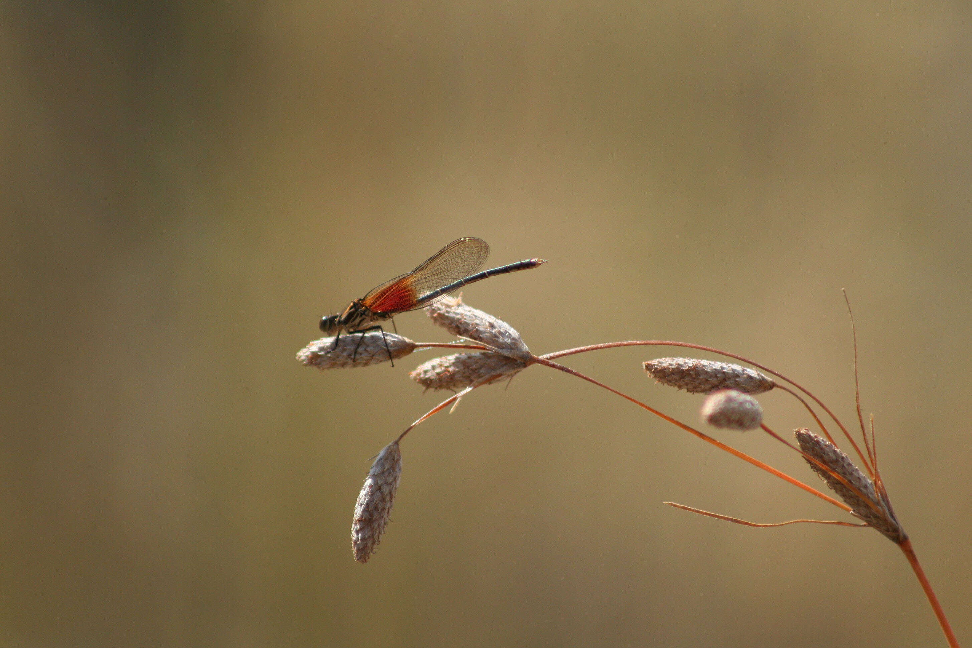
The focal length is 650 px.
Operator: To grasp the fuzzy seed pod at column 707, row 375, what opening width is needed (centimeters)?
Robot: Approx. 0.6cm
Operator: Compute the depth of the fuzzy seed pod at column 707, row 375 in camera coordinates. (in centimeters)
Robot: Approx. 12.3cm
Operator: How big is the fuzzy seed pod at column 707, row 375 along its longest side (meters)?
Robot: Approx. 0.025m
